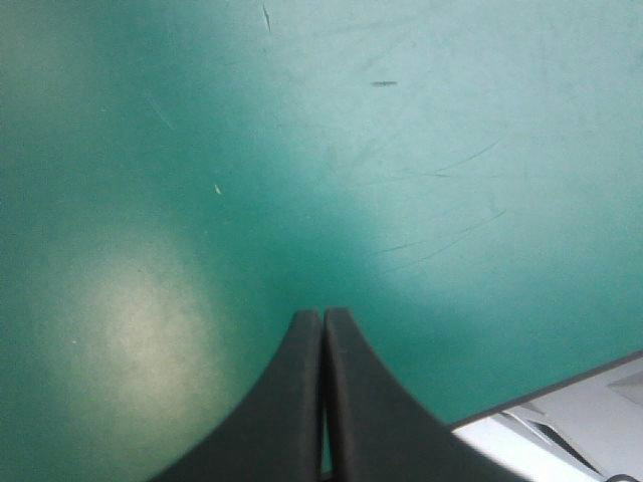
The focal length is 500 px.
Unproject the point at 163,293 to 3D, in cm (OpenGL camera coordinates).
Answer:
(-6.0, -3.0, -19.5)

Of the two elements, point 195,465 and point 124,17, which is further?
point 124,17

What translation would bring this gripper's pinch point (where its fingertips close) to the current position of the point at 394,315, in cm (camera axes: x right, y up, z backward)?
(2.8, -0.7, -7.2)

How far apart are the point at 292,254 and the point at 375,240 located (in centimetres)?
3.2

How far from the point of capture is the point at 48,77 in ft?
0.641

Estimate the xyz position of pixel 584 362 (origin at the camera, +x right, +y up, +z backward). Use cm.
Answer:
(10.1, -5.5, -19.0)

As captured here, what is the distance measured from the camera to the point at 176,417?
0.195 metres

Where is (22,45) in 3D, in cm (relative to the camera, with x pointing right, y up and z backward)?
(-11.5, 6.7, -19.6)

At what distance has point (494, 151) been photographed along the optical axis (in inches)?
7.49

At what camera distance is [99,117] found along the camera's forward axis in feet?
0.639

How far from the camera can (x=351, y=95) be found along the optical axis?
192mm

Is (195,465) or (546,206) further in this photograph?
(546,206)

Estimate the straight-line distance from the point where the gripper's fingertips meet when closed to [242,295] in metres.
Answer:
0.080

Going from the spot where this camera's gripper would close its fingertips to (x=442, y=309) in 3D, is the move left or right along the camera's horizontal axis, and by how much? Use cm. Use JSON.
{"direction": "right", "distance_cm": 4.6}

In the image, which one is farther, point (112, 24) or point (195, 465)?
point (112, 24)

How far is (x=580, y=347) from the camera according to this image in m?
0.190

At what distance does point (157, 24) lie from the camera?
194mm

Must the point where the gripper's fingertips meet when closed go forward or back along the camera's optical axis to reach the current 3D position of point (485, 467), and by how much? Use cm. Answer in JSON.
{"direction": "back", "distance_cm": 6.0}

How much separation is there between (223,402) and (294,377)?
0.399 feet

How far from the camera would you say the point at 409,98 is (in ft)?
0.627

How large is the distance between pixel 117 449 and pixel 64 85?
143mm

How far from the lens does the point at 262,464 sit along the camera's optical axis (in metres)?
0.062

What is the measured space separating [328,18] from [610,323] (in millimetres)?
158

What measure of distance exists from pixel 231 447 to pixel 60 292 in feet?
0.516

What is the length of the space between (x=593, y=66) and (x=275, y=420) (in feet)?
0.594
